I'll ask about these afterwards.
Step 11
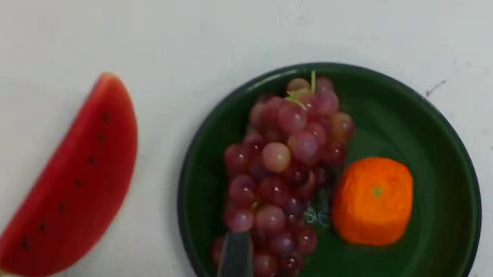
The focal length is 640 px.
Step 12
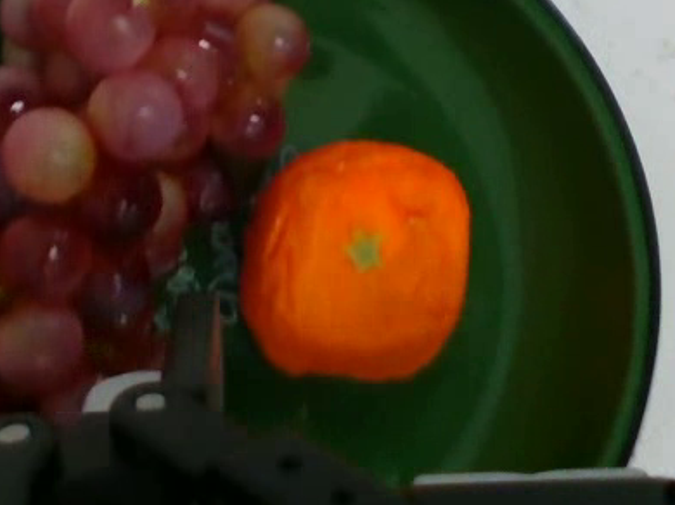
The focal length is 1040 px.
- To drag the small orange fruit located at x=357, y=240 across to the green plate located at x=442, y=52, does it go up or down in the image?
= up
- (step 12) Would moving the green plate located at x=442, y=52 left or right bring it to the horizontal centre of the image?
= left
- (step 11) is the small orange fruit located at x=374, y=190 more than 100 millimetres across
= Nope.
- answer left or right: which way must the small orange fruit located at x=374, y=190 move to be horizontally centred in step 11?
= left
